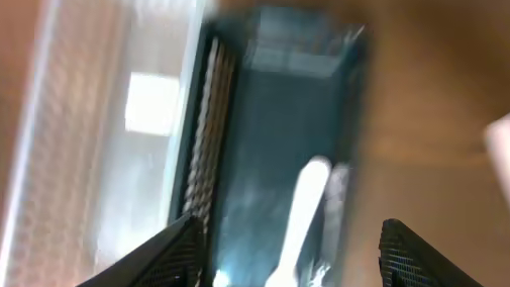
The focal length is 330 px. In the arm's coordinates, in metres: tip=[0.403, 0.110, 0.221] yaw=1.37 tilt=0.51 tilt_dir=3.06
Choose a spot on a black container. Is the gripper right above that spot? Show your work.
Black container: pixel (272, 94)
Spot straight below the gripper: (307, 177)
Gap right in the image ≈ -0.035 m
Gap up in the image ≈ 0.082 m
Image right, in the arm's axes = (cos(yaw), sin(yaw)) = (cos(1.37), sin(1.37)) = (0.199, 0.980)
Image up, in the arm's axes = (-sin(yaw), cos(yaw)) = (-0.980, 0.199)
Move = gap right × image right + gap up × image up = -0.035 × (0.199, 0.980) + 0.082 × (-0.980, 0.199) = (-0.087, -0.018) m
New position = tip + move = (0.403, 0.110) + (-0.087, -0.018) = (0.316, 0.092) m
Length of the move = √((-0.087)² + (-0.018)²) = 0.089 m
Lined up (within 0.02 m)? 0.089 ≥ 0.02, so no
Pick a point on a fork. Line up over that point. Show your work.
Fork: pixel (298, 215)
Spot straight below the gripper: (307, 177)
Gap right in the image ≈ -0.009 m
Gap up in the image ≈ -0.037 m
Image right, in the arm's axes = (cos(yaw), sin(yaw)) = (cos(1.37), sin(1.37)) = (0.199, 0.980)
Image up, in the arm's axes = (-sin(yaw), cos(yaw)) = (-0.980, 0.199)
Move = gap right × image right + gap up × image up = -0.009 × (0.199, 0.980) + (-0.037) × (-0.980, 0.199) = (0.034, -0.016) m
New position = tip + move = (0.403, 0.110) + (0.034, -0.016) = (0.437, 0.094) m
Length of the move = √(0.034² + (-0.016)²) = 0.038 m
Lined up before the move (within 0.02 m)? 0.038 ≥ 0.02, so no
